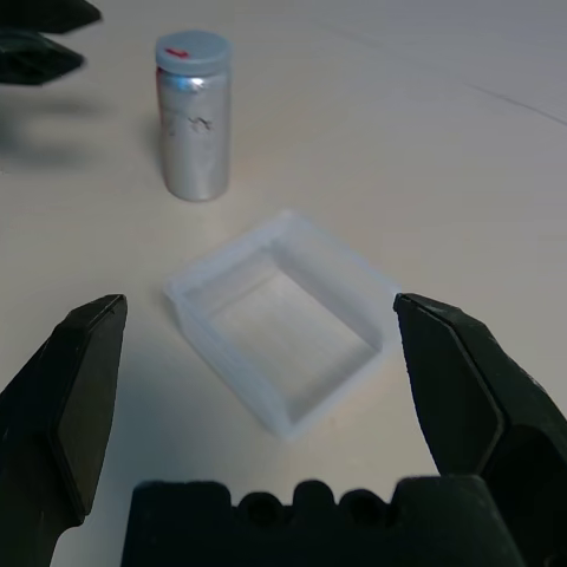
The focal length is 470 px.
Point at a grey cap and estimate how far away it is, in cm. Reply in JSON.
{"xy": [193, 53], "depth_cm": 29.6}
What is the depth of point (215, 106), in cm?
31.7
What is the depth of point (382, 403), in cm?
23.6
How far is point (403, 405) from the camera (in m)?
0.235
